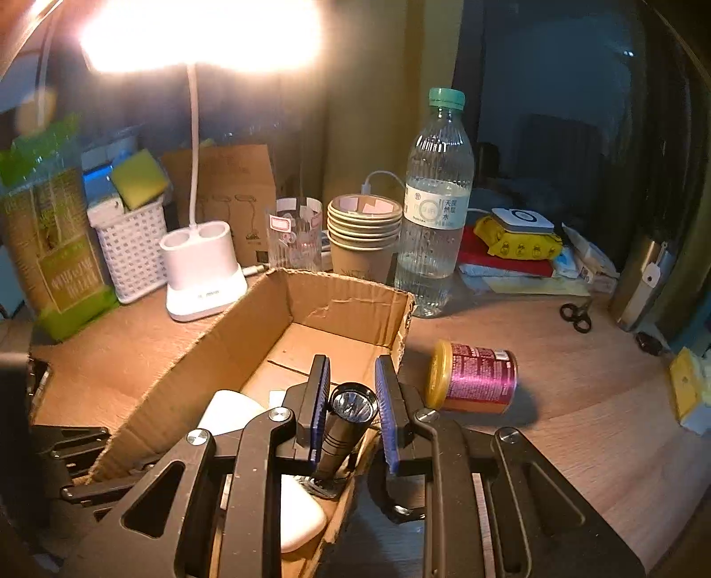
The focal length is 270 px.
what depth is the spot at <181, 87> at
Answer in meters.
Approx. 0.286 m
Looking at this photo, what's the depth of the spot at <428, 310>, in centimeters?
Approx. 29.8 cm
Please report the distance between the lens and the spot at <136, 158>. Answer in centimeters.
Approx. 22.5 cm
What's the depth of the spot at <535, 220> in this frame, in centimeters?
Approx. 32.8 cm
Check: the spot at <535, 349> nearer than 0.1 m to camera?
No
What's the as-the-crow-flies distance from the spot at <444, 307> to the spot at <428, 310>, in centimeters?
Approx. 3.0 cm
